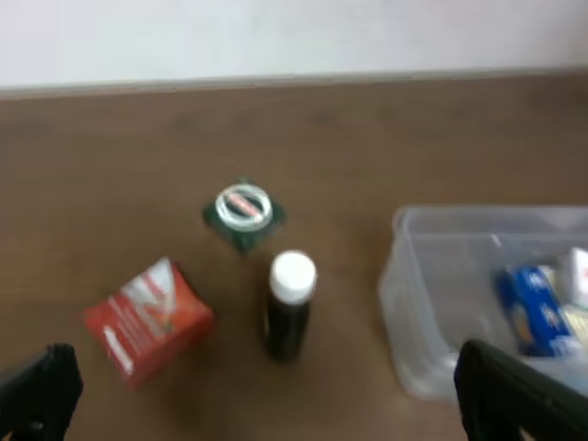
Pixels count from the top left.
Operator: Which is nearer to us in this shot, the surface at (308, 377) or the pale wall at (255, 36)? Reply in plain English.
Robot: Depth-wise, of the surface at (308, 377) and the pale wall at (255, 36), the nearer is the surface at (308, 377).
Operator: How far is the red box at (147, 321) from me, looking through this camera? Reply in plain English.
Robot: From where the picture was taken, the red box at (147, 321) is about 31.4 centimetres away.
Operator: Report the depth value at the surface at (575, 130). Reply in plain English.
Robot: The camera sees the surface at (575, 130) at a depth of 59.2 centimetres.
Operator: Checking: how far is the surface at (457, 299) from my camera right now? Reply in plain English.
Robot: The distance from the camera to the surface at (457, 299) is 39.8 centimetres.
Operator: For this image, determine the depth of the surface at (266, 98). Reply in plain English.
Robot: The surface at (266, 98) appears at a camera distance of 57.7 centimetres.
Operator: I'd like the distance from the camera to the surface at (493, 237). Reply in plain English.
Robot: The distance between the lens and the surface at (493, 237) is 36.7 centimetres.
